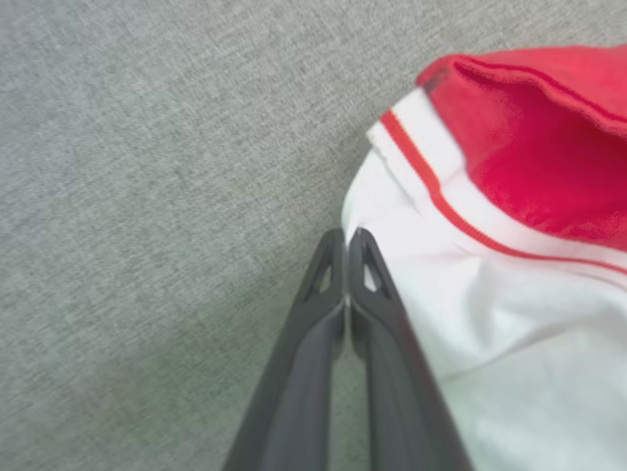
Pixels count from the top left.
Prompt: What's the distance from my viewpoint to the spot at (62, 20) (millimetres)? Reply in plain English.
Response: Somewhere near 114 mm.

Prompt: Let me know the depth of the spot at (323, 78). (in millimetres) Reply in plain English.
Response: I'd estimate 118 mm.

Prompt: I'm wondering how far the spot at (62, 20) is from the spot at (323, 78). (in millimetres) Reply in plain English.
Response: Somewhere around 79 mm.

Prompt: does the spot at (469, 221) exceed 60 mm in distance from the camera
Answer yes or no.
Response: Yes

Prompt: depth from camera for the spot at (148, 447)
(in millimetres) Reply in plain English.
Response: 118 mm or so.

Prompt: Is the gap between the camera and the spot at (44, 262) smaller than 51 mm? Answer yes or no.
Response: No

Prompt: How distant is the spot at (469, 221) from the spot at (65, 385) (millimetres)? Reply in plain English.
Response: Just about 127 mm.

